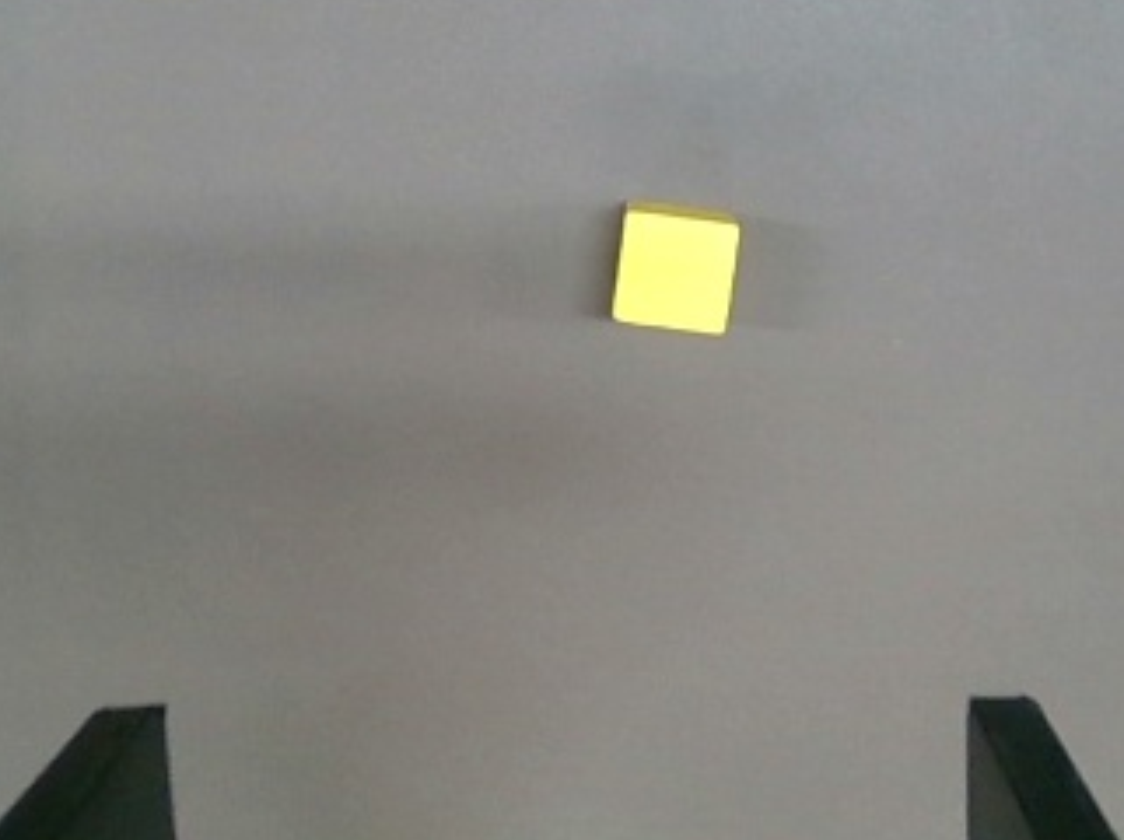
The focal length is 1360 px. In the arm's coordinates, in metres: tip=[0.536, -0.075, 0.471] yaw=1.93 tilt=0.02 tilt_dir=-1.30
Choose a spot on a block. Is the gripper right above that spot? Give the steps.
Block: pixel (677, 274)
Going straight down, the gripper lands at: (648, 258)
Error right in the image ~ 0.012 m
Error up in the image ~ -0.007 m
Image right, in the arm's axes = (cos(yaw), sin(yaw)) = (cos(1.93), sin(1.93)) = (-0.352, 0.936)
Image up, in the arm's axes = (-sin(yaw), cos(yaw)) = (-0.936, -0.352)
Move = error right * image right + error up * image up = 0.012 * (-0.352, 0.936) + (-0.007) * (-0.936, -0.352) = (0.002, 0.014) m
Goal = tip + move = (0.536, -0.075) + (0.002, 0.014) = (0.538, -0.061) m
Length of the move = sqrt(0.002**2 + 0.014**2) = 0.014 m
Lined up (within 0.02 m)? 0.014 < 0.02, so yes
